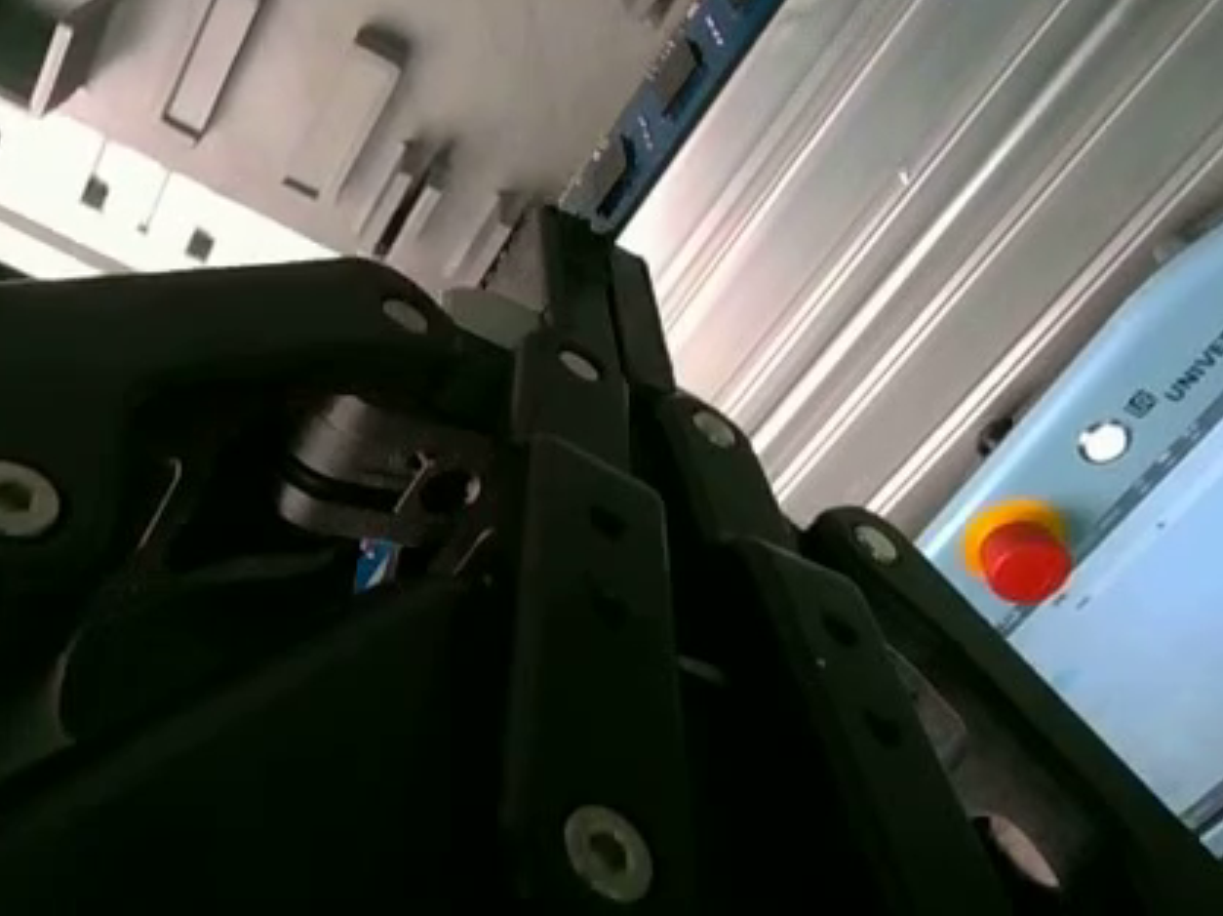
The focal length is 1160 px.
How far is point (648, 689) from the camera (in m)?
0.081
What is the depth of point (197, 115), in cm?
37.1
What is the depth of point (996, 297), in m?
0.411
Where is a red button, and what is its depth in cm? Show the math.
Position in the image: (1028, 560)
Opposite edges: (981, 561), (1069, 561)
Size in the image = 1069 - 981 = 88 px
Actual size ~ 2.9 cm
Distance = focal length * actual size / size in the image = 1160 * 2.9 / 88 = 38.2 cm
